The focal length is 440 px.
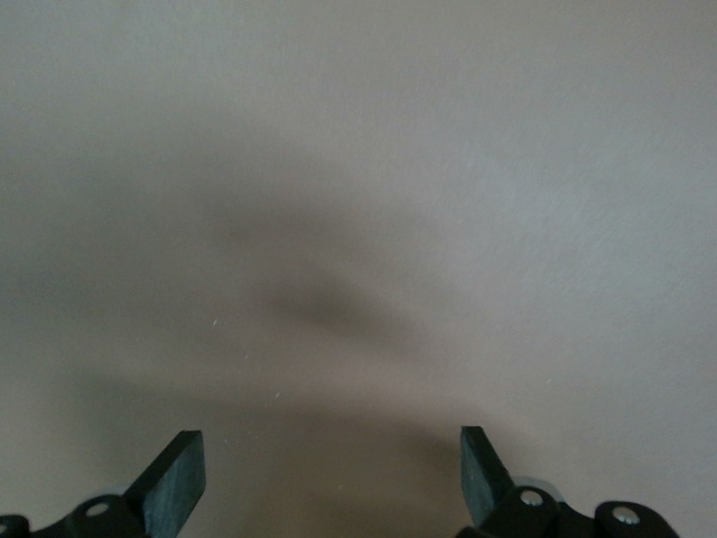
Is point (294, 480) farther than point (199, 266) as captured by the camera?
Yes

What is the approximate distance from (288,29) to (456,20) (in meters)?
0.096

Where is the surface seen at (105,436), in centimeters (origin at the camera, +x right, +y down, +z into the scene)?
(-18.5, 11.8, 31.1)

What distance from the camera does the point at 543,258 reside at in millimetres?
258

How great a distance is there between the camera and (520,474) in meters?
0.284

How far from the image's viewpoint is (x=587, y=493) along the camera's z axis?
28.1cm

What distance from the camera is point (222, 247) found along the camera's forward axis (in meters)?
0.277

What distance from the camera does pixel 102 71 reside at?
26.4 centimetres

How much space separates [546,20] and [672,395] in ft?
0.763

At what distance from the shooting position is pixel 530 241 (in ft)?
0.842

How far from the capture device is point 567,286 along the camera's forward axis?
0.259 meters

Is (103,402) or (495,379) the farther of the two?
(103,402)

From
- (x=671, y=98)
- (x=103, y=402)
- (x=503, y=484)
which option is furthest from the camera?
(x=103, y=402)

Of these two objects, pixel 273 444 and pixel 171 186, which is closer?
pixel 171 186

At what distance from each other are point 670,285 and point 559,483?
0.143 metres

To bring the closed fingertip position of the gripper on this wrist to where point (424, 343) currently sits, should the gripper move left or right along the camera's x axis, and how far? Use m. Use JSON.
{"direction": "right", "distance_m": 0.049}

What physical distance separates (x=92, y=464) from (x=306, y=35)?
1.085ft

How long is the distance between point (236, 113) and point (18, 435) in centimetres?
28.6

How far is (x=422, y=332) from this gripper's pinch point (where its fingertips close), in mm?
122

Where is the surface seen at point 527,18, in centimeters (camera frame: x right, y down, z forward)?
(9.1, -14.0, 23.6)

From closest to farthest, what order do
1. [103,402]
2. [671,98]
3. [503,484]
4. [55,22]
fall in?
[503,484], [671,98], [55,22], [103,402]

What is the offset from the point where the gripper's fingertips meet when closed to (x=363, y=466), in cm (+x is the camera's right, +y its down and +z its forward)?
(1.1, 6.9, 13.0)

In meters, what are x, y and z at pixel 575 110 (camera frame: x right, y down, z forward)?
(0.120, -0.092, 0.242)

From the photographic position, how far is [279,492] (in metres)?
0.304

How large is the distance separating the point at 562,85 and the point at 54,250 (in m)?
0.334

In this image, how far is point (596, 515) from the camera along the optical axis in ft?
0.330

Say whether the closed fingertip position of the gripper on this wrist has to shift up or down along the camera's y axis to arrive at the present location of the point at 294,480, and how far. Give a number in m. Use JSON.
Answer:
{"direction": "down", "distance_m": 0.082}
